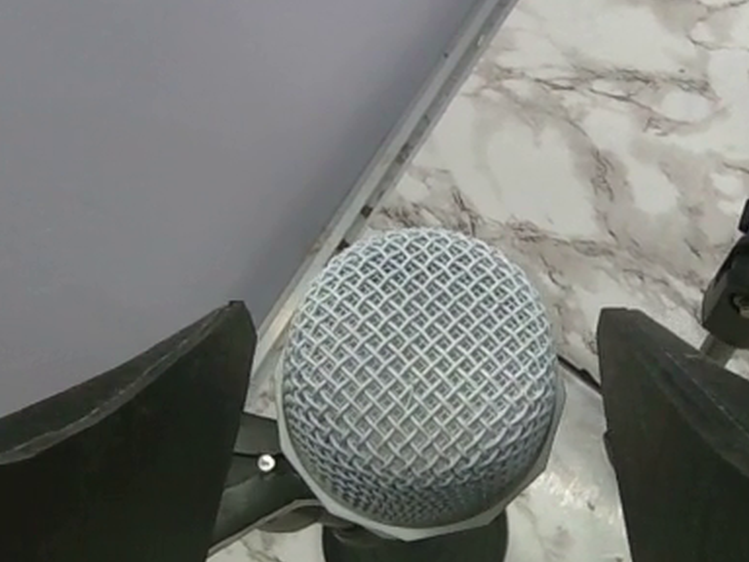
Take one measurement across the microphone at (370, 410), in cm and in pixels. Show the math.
Real size ≈ 4.4 cm
Endpoints: (277, 375), (538, 474)
Size in pixels = sqrt((538 - 277)^2 + (474 - 375)^2) = 279 px
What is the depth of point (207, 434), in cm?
12.5
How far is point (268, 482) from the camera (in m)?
0.185
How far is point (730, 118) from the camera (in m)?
0.543
